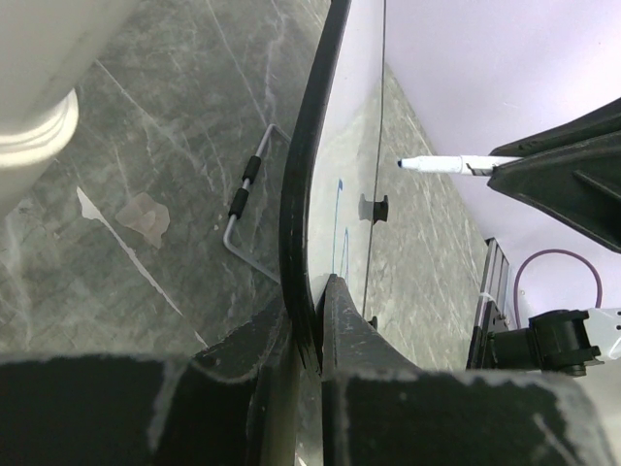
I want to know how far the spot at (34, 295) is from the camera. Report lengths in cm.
It's 22 centimeters away.
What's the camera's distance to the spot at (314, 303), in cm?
It's roughly 11 centimeters from the lens.
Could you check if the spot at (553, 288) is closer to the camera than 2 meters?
yes
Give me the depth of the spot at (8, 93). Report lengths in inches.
Estimated at 3 inches.
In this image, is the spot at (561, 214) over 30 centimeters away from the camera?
no
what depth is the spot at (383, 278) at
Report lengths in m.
I'd estimate 0.48 meters.
